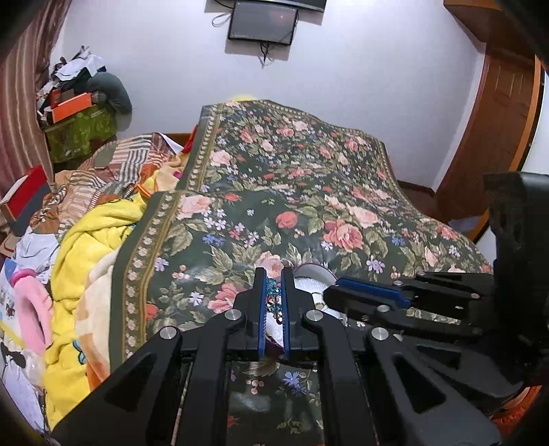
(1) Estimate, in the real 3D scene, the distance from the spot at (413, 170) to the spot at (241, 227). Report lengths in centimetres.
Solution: The spot at (413, 170) and the spot at (241, 227) are 218.8 cm apart.
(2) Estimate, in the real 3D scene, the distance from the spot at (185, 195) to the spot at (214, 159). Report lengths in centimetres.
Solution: The spot at (185, 195) and the spot at (214, 159) are 21.3 cm apart.
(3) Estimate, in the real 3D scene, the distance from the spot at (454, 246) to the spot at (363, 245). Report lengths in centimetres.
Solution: The spot at (454, 246) and the spot at (363, 245) are 20.6 cm apart.
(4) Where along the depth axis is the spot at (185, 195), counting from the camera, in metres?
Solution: The z-distance from the camera to the spot at (185, 195) is 0.301 m.
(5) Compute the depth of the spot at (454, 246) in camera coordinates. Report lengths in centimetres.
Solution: Measured from the camera, the spot at (454, 246) is 27.4 cm away.
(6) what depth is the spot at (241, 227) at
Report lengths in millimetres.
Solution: The spot at (241, 227) appears at a camera distance of 270 mm.
